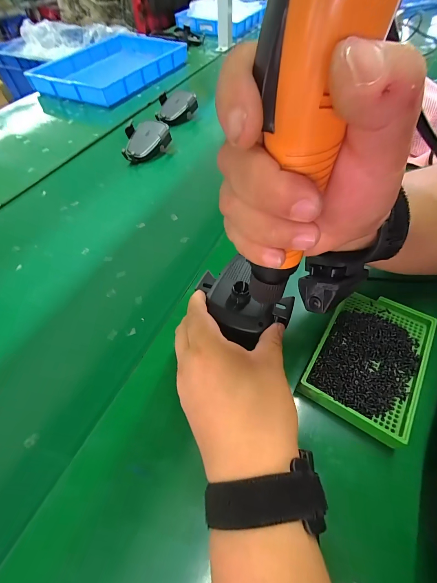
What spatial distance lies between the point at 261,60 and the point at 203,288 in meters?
0.192

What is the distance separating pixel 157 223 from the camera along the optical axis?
43.7 cm

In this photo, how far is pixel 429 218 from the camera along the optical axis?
21.5 cm

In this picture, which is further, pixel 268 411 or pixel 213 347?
pixel 213 347

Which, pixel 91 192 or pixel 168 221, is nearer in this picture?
pixel 168 221

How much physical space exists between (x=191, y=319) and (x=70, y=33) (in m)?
1.588

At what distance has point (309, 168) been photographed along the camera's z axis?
0.389 ft

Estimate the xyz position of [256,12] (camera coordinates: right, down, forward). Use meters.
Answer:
(0.158, -1.154, 1.088)

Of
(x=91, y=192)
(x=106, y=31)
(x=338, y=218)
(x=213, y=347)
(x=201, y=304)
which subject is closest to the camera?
(x=338, y=218)

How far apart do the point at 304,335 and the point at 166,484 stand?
200 mm

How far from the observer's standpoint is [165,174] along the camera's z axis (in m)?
0.526

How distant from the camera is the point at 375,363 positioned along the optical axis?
0.258 m

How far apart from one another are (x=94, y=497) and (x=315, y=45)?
307mm

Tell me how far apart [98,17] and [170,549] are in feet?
6.196

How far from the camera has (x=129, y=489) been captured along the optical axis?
21.8 cm

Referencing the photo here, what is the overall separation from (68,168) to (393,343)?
0.639m

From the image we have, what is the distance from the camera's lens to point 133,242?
0.409m

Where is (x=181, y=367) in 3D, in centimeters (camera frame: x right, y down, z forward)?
(-2.9, 5.8, 20.1)

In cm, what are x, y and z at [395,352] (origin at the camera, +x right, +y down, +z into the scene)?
(17.4, 6.1, 25.9)

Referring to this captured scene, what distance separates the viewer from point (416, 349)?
0.263 meters

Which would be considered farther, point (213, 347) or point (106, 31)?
point (106, 31)

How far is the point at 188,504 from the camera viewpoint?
0.221 metres

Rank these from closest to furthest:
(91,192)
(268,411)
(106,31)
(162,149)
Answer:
(268,411) → (91,192) → (162,149) → (106,31)
